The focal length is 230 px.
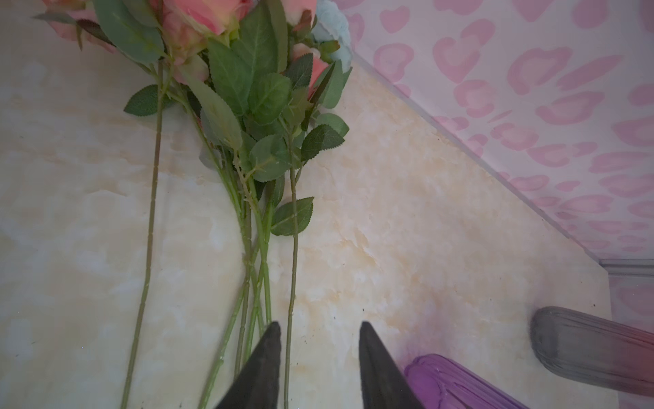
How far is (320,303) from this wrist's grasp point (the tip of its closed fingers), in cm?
16.4

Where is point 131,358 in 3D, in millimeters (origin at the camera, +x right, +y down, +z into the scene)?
(-144, 111, 177)

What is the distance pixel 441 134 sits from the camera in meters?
0.389

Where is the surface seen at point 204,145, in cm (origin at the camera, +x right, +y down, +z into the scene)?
(-10.6, -5.1, 21.5)

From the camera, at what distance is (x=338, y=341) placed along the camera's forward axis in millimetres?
251

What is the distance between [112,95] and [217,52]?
4.30 inches

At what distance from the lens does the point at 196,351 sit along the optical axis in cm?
19.6

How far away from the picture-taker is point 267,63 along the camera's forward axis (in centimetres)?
19.0

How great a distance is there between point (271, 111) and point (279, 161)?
3.9 centimetres

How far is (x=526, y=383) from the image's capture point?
0.372 m

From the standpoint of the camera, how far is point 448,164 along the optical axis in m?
0.384

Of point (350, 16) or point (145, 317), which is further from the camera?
point (350, 16)

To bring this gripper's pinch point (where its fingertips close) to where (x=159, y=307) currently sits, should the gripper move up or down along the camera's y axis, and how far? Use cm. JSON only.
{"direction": "down", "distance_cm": 2.9}

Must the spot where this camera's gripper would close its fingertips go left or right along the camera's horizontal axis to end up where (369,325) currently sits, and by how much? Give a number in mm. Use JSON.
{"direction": "right", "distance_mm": 21}

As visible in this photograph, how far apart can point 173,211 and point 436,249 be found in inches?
13.27

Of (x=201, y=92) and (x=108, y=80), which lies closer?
(x=201, y=92)

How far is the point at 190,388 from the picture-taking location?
0.190 meters

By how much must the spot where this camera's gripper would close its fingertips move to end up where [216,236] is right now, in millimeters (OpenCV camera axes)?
(-96, -22, 124)

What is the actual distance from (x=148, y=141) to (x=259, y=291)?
6.46 inches

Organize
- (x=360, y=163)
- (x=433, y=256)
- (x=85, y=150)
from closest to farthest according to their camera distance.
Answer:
(x=85, y=150) < (x=360, y=163) < (x=433, y=256)

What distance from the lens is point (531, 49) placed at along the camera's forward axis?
0.286m

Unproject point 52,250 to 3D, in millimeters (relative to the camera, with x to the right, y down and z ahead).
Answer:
(-198, 32, 170)

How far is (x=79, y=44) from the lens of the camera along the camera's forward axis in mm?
180

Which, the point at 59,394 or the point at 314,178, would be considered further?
the point at 314,178

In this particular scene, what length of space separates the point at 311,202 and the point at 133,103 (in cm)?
18.4

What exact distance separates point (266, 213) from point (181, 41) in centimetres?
15.0

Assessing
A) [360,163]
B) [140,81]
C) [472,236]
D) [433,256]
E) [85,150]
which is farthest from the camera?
[472,236]
